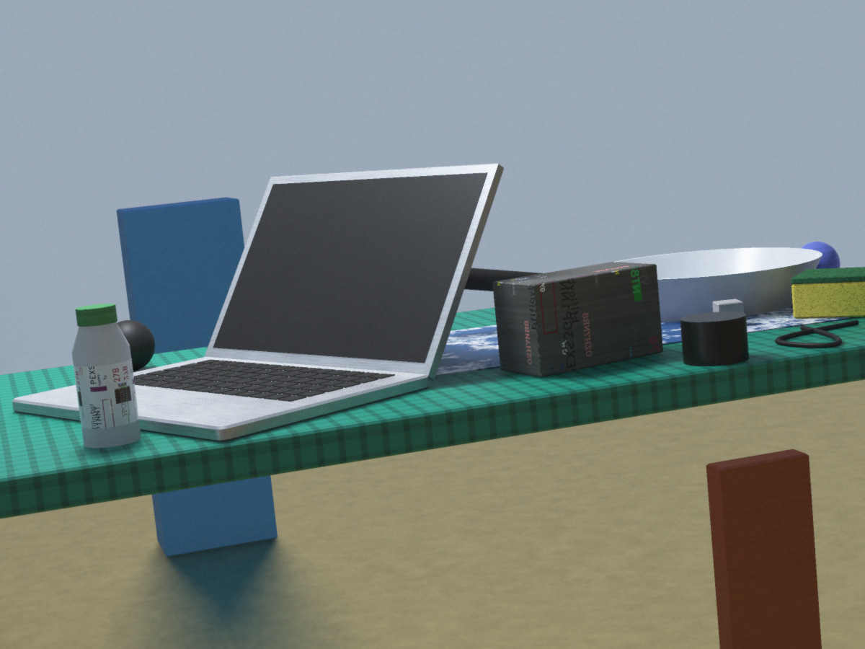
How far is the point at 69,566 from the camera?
14.478 feet

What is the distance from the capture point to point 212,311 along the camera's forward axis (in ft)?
14.346

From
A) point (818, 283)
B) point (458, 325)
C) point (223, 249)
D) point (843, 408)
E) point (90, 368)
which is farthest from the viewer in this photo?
point (843, 408)

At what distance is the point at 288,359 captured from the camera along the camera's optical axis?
143.4 cm

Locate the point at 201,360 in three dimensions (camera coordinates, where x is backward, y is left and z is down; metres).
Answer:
(-1.507, 0.221, 0.034)

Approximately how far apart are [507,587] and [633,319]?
8.443 ft

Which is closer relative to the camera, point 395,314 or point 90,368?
point 90,368

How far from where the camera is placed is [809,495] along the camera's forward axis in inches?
113.13

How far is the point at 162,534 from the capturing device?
4415 millimetres

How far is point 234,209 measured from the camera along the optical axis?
4362 mm

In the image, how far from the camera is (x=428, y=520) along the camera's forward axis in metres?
4.528

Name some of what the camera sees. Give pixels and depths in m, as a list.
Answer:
- laptop [323,304]: 1.431 m

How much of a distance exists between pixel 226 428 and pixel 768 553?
1894 millimetres

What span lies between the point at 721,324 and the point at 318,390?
0.328 m

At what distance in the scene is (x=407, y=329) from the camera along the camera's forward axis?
133.7 cm

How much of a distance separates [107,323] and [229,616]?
8.989 ft

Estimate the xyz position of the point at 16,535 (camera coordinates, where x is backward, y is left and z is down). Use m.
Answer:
(-4.828, 1.274, 0.647)

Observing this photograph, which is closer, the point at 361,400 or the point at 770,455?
the point at 361,400
